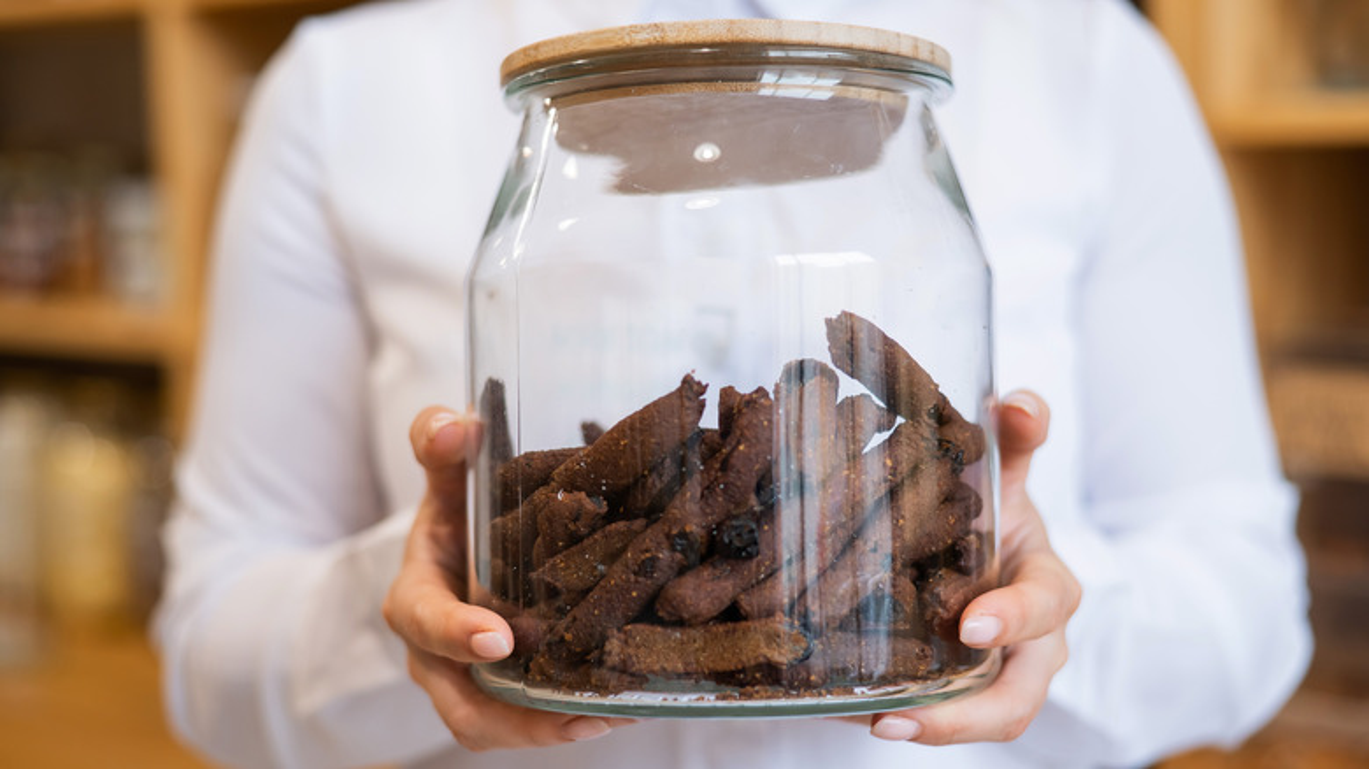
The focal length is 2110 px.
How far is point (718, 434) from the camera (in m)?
0.714
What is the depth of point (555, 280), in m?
0.773
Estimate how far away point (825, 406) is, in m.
0.717
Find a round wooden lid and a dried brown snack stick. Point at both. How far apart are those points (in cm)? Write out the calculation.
Round wooden lid: at (727, 44), depth ≈ 70.6 cm
Dried brown snack stick: at (674, 532), depth ≈ 69.9 cm
Offset in the image plane ≈ 16.3 cm
Depth offset = 70.6 - 69.9 = 0.7 cm
Distance = sqrt(offset in the image plane^2 + depth offset^2) = sqrt(16.3^2 + 0.7^2) = 16.3 cm
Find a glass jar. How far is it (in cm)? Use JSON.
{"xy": [731, 378], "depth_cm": 73.7}
